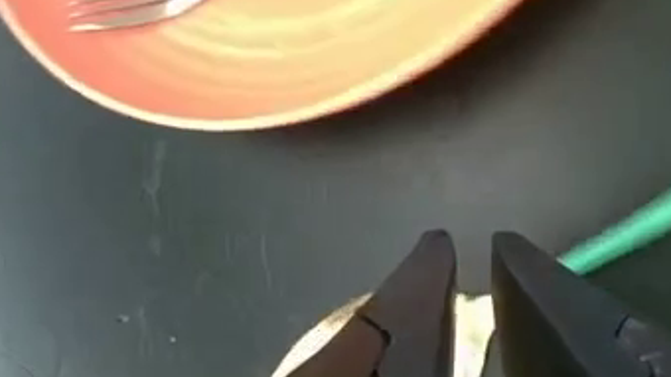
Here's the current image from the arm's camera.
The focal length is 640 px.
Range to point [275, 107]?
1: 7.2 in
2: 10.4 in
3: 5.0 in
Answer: 1
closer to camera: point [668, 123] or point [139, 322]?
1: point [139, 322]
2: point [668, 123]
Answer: 2
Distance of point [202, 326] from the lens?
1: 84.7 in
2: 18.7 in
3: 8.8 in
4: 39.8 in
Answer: 3
